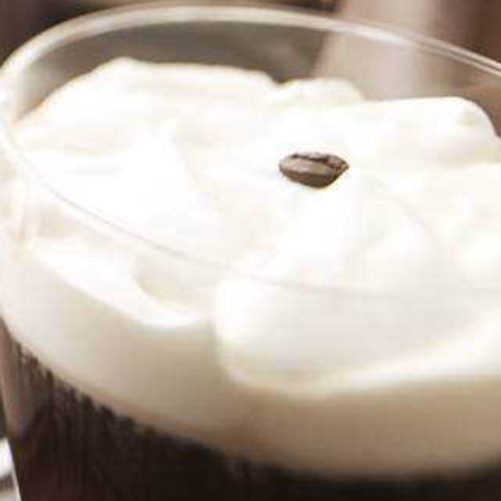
Looking at this photo, what's the depth of the coffee bean?
That's 0.393 meters.
how long the coffee bean in real life
Roughly 0.011 meters.
